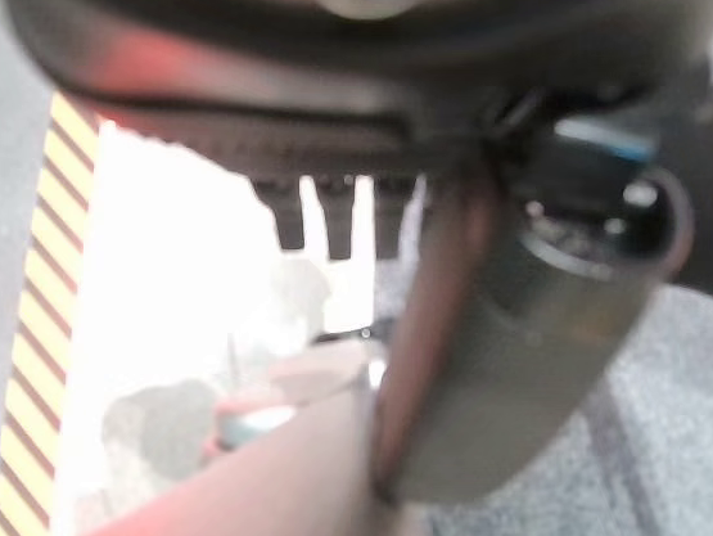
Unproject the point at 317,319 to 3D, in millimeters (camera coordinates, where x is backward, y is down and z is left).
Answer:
(-522, 70, 52)

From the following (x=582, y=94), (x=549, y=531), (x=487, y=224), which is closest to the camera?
(x=582, y=94)

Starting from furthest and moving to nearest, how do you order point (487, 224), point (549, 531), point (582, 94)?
point (549, 531)
point (487, 224)
point (582, 94)

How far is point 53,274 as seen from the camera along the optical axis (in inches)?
21.23

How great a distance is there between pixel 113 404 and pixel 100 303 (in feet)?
0.436

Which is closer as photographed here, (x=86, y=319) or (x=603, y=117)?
(x=603, y=117)

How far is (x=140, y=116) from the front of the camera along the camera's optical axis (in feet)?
0.207

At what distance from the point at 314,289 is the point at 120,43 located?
480 mm

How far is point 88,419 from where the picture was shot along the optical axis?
503 millimetres

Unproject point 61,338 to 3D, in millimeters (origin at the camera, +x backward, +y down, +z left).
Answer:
(-523, 94, 389)

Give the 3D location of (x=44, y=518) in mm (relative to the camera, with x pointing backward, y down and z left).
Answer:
(-480, 313, 390)

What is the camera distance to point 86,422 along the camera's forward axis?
502mm

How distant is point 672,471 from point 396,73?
0.676 meters

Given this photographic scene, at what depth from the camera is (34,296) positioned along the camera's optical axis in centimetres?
53.3

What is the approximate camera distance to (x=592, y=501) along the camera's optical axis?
1.575 ft

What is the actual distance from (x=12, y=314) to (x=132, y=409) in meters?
0.209

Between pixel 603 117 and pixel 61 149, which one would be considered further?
pixel 61 149

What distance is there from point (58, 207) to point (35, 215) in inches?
1.27

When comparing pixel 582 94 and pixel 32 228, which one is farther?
pixel 32 228

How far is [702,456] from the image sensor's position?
19.55 inches

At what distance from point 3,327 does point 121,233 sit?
0.634 ft

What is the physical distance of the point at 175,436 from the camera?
1.631 ft

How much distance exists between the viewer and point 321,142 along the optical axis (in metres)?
0.062
